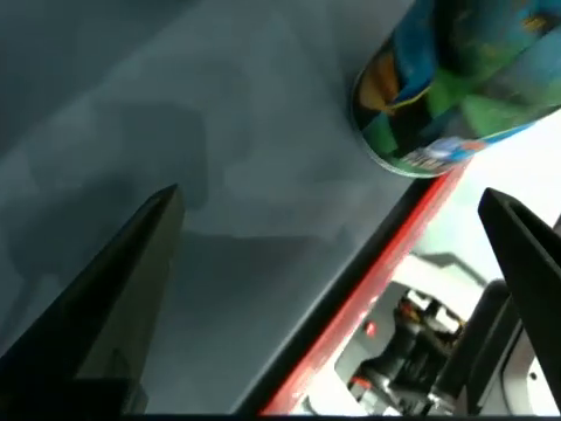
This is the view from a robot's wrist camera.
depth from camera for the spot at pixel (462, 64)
It's 11.6 cm away.
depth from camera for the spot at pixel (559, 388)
It's 8.3 cm away.
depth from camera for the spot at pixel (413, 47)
It's 13.3 cm away.
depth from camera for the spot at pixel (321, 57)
It's 19.8 cm away.
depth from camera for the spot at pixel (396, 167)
It's 17.9 cm away.
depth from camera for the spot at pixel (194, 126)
It's 18.4 cm away.
